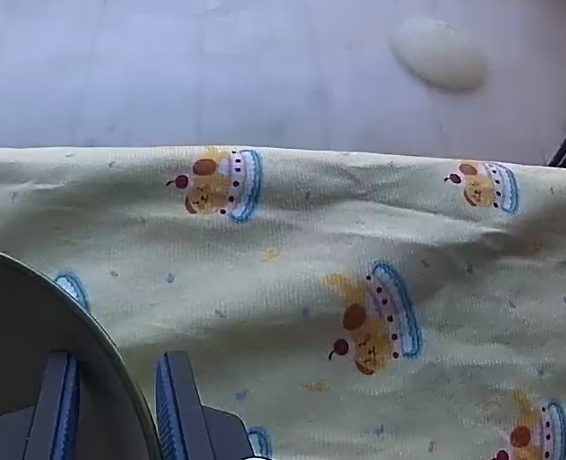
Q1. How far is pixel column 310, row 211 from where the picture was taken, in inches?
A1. approx. 8.4 inches

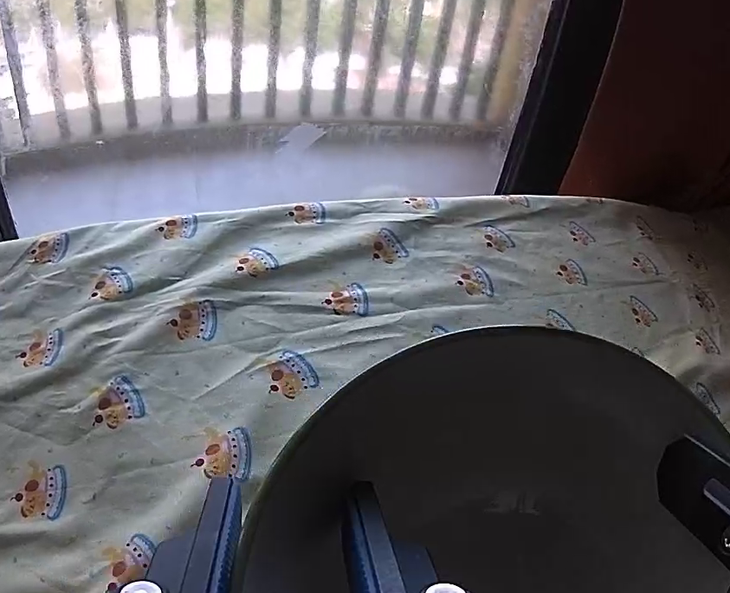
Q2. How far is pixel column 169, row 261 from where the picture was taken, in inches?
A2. approx. 16.3 inches

